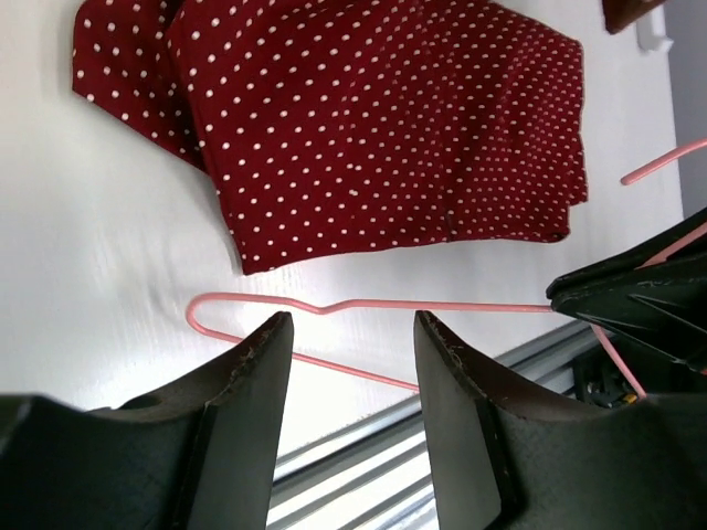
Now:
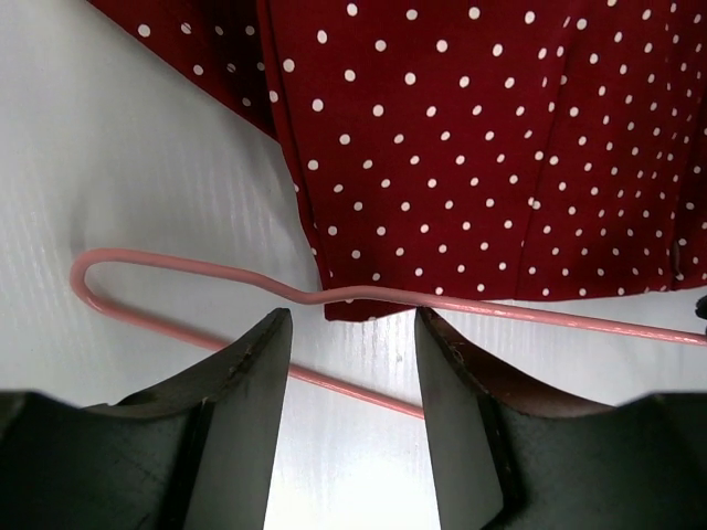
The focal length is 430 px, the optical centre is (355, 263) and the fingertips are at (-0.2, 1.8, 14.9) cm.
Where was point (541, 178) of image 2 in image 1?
[354, 178]
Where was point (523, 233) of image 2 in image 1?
[351, 210]
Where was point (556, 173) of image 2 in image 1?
[361, 175]
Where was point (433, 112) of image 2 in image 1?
[286, 145]
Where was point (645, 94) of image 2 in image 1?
[401, 130]
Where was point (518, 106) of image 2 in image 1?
[330, 140]
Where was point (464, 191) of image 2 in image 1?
[311, 188]
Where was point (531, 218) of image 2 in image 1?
[354, 201]
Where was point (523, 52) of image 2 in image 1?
[325, 113]
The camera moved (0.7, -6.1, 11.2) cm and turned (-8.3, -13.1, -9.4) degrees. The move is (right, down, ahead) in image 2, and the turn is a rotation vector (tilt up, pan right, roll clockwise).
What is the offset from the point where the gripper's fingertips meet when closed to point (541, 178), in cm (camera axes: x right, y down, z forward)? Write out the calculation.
In image 1: (354, 178)
Lens distortion: small
With the camera's turn undone = (354, 178) rotated by (8.3, 13.1, 9.4) degrees = (476, 117)
Disparity in x = 476 − 541 = -65 px
Pixels from centre = 476 − 355 = 121 px
Depth = (focal length × move right − pixels from centre × move ahead) / disparity = (430 × 0.7 − 121 × 11.2) / (-65) = (301 − 1355.2) / (-65) = -1054.2 / (-65) = 16.2 cm
Right of the camera = (x − centre x) × depth / focal length = (541 − 355) × 16.2 / 430 = 7.0 cm
Down from the camera = (y − centre y) × depth / focal length = (178 − 263) × 16.2 / 430 = -3.2 cm
Offset = (right, down, depth) − fingertips = (7.0, -3.2, 16.2) − (-0.2, 1.8, 14.9) = (7.2, -5.0, 1.3) cm
Between the fingers? no
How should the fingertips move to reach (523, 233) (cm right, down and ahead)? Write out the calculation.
In image 1: (351, 210)
Lens distortion: small
With the camera's turn undone = (351, 210) rotated by (8.3, 13.1, 9.4) degrees = (467, 151)
Disparity in y = 151 − 233 = -82 px
Pixels from centre = 151 − 263 = -112 px
Depth = (focal length × move down − pixels from centre × move ahead) / disparity = (430 × (-6.1) − (-112) × 11.2) / (-82) = (-2623 − (-1254.4)) / (-82) = -1368.6 / (-82) = 16.7 cm
Right of the camera = (x − centre x) × depth / focal length = (523 − 355) × 16.7 / 430 = 6.5 cm
Down from the camera = (y − centre y) × depth / focal length = (233 − 263) × 16.7 / 430 = -1.2 cm
Offset = (right, down, depth) − fingertips = (6.5, -1.2, 16.7) − (-0.2, 1.8, 14.9) = (6.7, -3.0, 1.8) cm
Between the fingers? no
